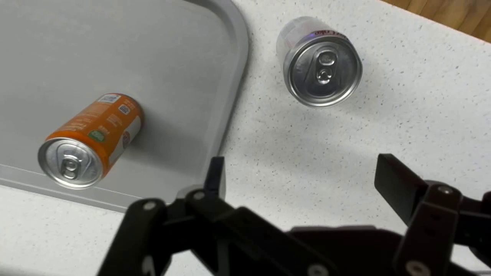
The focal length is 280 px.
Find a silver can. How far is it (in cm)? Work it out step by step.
Location: (316, 52)
Edge pixels: (284, 77), (351, 43)
Apparent size = sqrt((351 - 284)**2 + (77 - 43)**2) = 75 px
Real size ~ 5.1 cm
Depth = focal length * real size / apparent size = 280 * 5.1 / 75 = 19.0 cm
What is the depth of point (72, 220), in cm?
41.7
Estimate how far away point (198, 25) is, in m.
0.28
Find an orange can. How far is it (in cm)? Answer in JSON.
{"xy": [82, 148], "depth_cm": 23.5}
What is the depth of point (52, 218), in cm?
41.5
